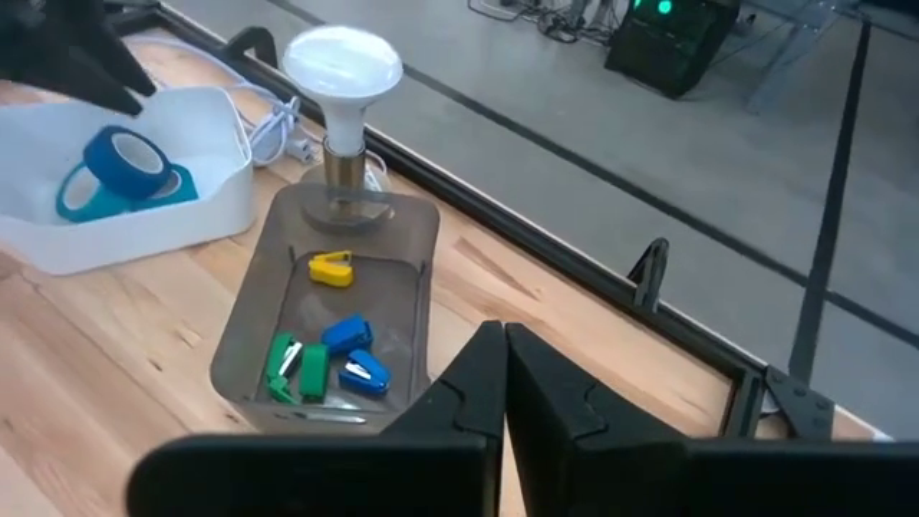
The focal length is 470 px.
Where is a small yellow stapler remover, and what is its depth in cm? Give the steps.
Location: (330, 264)
Edges: (309, 269), (352, 269)
Apparent size = 352 − 309 = 43 px
Actual size ≈ 3.9 cm
Distance from the camera = focal length × actual size / apparent size = 470 × 3.9 / 43 = 42.6 cm
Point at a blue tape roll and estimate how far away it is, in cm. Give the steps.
Location: (129, 164)
Edges: (105, 184), (148, 141)
Apparent size = √((148 − 105)² + (184 − 141)²) = 61 px
Actual size ≈ 5.6 cm
Distance from the camera = focal length × actual size / apparent size = 470 × 5.6 / 61 = 43.1 cm
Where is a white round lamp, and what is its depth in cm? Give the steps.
Location: (342, 63)
Edges: (283, 58), (371, 103)
Apparent size = √((371 − 283)² + (103 − 58)²) = 99 px
Actual size ≈ 7.8 cm
Distance from the camera = focal length × actual size / apparent size = 470 × 7.8 / 99 = 37.0 cm
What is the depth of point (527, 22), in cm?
304.5
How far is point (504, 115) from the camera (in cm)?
229.5
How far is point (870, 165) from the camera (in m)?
2.52
